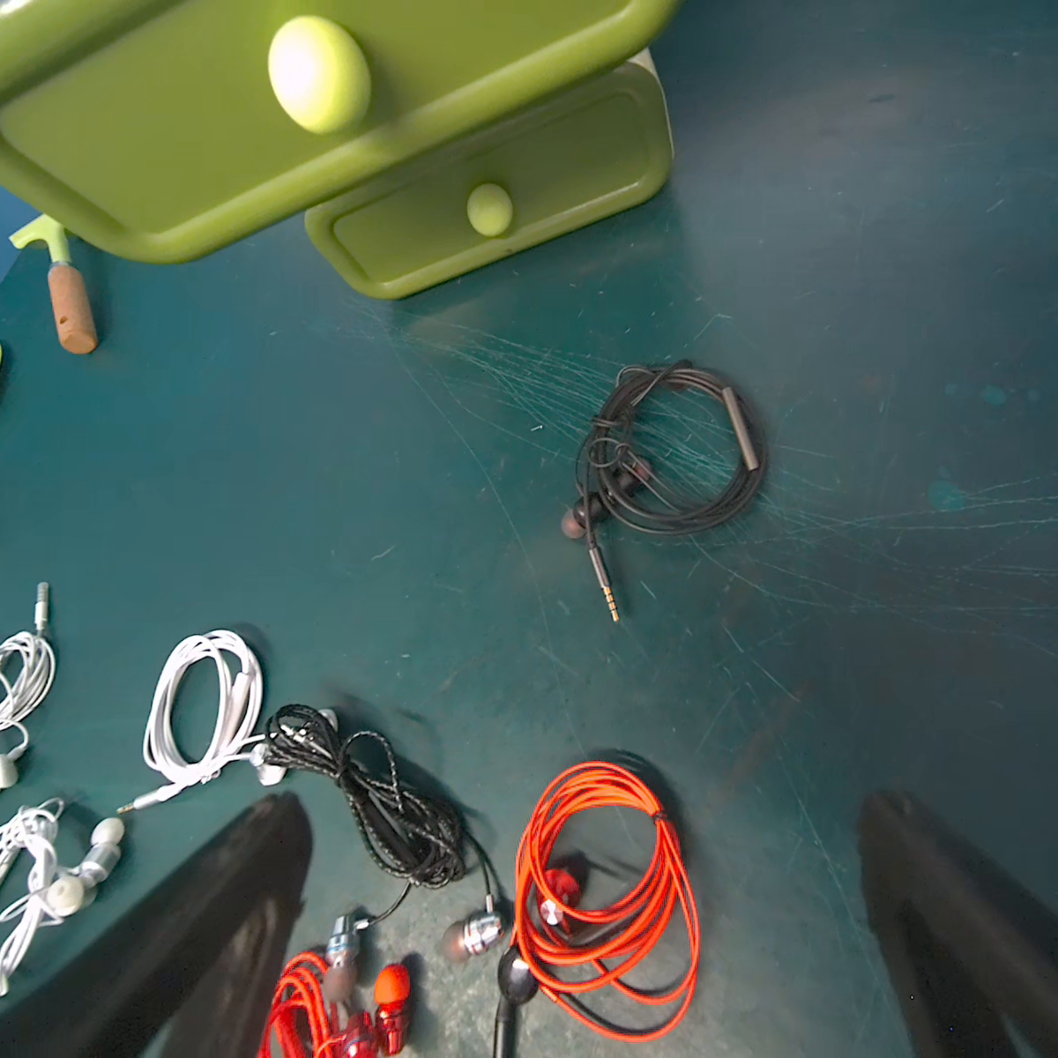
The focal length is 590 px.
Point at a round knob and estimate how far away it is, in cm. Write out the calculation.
Location: (318, 71)
Endpoints: (274, 92), (362, 55)
Span in the image = √((362 - 274)² + (92 - 55)²) = 95 px
True span ≈ 2.3 cm
Depth = focal length × true span / span in the image = 590 × 2.3 / 95 = 14.3 cm
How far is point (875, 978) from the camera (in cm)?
18.4
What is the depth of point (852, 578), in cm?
23.2
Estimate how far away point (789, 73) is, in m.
0.352
